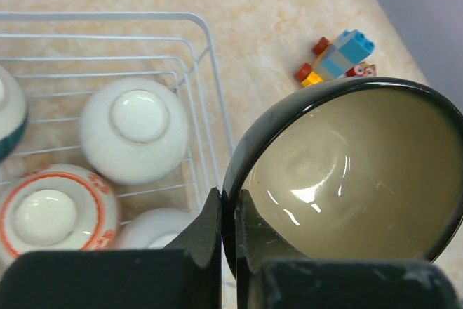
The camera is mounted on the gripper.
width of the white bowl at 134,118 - 10.4 cm
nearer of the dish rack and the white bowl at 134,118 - the white bowl
